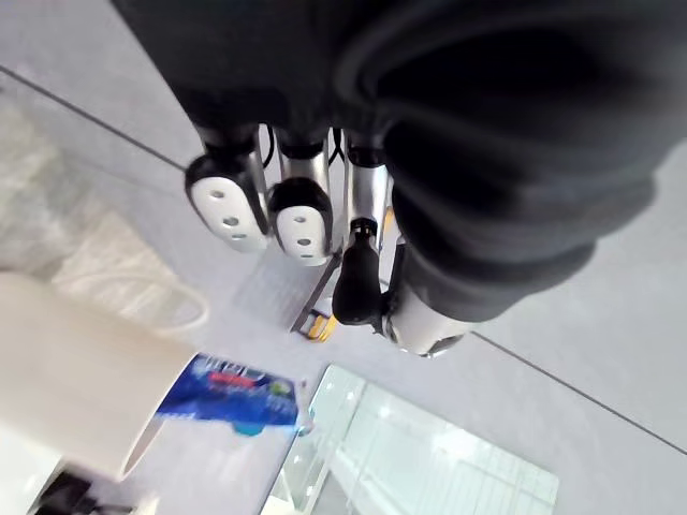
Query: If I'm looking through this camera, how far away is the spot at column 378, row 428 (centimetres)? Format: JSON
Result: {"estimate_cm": 60.4}
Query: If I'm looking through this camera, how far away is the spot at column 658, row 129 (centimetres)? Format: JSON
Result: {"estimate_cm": 4.3}
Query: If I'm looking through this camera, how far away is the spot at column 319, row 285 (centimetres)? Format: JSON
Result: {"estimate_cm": 57.6}
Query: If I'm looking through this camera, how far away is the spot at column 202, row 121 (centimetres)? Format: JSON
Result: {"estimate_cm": 7.5}
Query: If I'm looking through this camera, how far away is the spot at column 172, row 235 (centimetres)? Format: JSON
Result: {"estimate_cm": 57.2}
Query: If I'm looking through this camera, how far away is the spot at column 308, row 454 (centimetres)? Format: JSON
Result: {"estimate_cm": 57.1}
